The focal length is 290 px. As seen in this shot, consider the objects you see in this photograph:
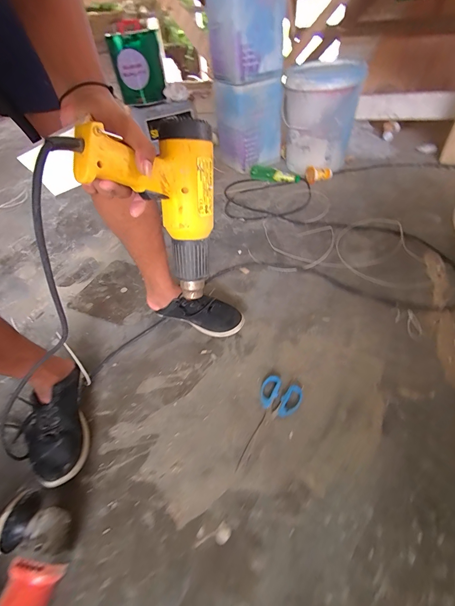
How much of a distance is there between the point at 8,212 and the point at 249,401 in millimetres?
1489

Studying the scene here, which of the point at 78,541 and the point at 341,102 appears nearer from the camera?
the point at 78,541

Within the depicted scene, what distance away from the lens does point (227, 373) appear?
0.665 metres

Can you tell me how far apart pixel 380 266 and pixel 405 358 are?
0.321m

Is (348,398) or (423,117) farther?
(423,117)

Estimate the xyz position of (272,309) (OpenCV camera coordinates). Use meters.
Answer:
(0.124, 0.019, 0.787)

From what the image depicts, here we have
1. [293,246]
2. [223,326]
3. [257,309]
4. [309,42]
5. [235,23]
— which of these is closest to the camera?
[223,326]

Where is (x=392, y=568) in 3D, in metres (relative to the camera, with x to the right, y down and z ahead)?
(0.244, 0.393, 0.423)

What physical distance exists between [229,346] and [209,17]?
1336 millimetres

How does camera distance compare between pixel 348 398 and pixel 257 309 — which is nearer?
pixel 348 398

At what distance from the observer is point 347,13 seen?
1940 mm

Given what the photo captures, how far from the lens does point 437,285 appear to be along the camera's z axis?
31.53 inches

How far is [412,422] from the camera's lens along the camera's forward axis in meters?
0.556

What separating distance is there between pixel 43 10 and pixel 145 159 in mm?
159

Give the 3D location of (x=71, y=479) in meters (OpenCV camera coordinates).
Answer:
(-0.290, 0.328, 0.529)

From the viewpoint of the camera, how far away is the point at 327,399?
602 millimetres

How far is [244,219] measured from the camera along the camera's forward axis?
1.117 m

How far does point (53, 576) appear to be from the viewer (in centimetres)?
41.8

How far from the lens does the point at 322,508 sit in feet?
1.575

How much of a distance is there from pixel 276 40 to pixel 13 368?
1437 mm

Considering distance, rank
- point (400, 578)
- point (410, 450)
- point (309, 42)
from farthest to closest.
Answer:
point (309, 42), point (410, 450), point (400, 578)

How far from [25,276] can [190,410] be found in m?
0.810

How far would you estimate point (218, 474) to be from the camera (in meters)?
0.525
